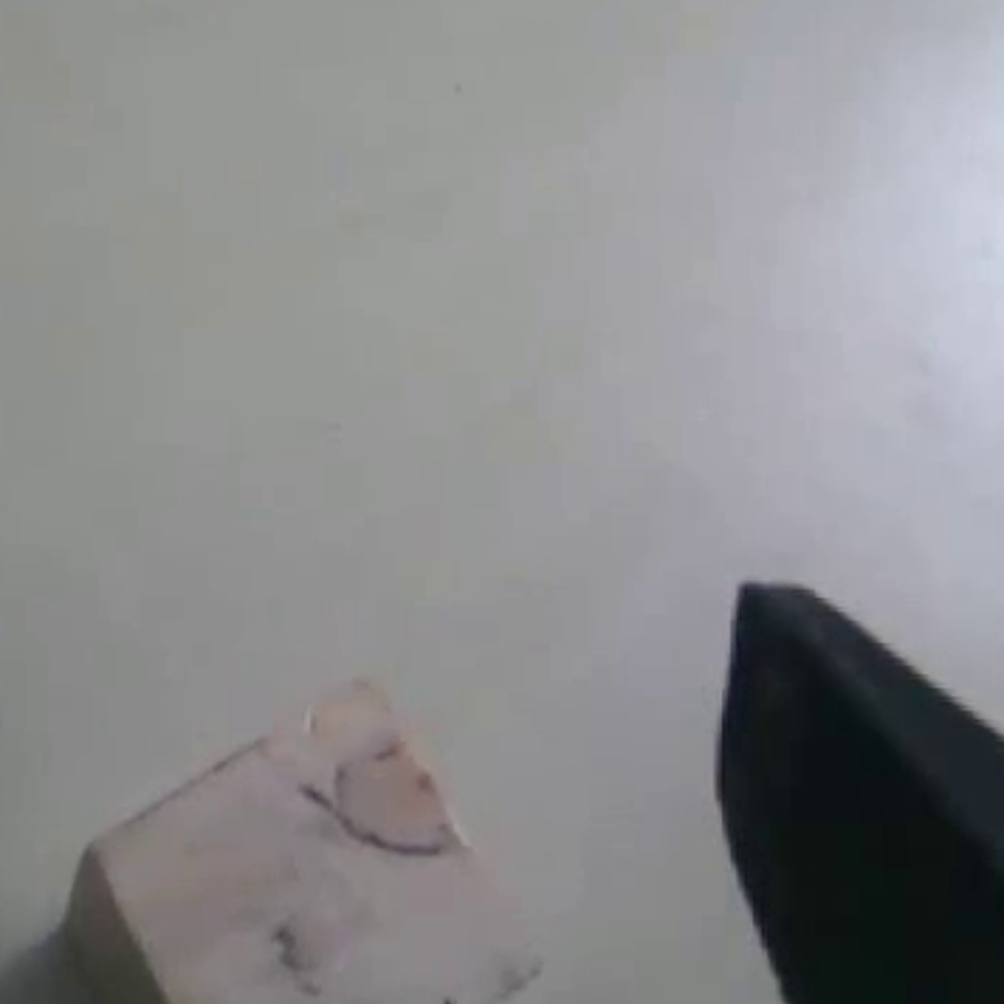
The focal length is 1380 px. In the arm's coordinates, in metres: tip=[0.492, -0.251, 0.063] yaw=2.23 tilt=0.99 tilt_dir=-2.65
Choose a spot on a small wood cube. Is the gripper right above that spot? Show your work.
Small wood cube: pixel (305, 909)
Where the gripper would land: (278, 814)
Gap right in the picture ≈ 0.003 m
Gap up in the picture ≈ -0.009 m
Picture right, in the arm's axes = (cos(yaw), sin(yaw)) = (cos(2.23), sin(2.23)) = (-0.612, 0.790)
Picture up, in the arm's axes = (-sin(yaw), cos(yaw)) = (-0.790, -0.612)
Move = gap right · picture right + gap up · picture up = 0.003 · (-0.612, 0.790) + (-0.009) · (-0.790, -0.612) = (0.005, 0.008) m
Goal = tip + move = (0.492, -0.251) + (0.005, 0.008) = (0.497, -0.243) m
Length of the move = √(0.005² + 0.008²) = 0.009 m
Lined up (within 0.02 m)? 0.009 < 0.02, so yes
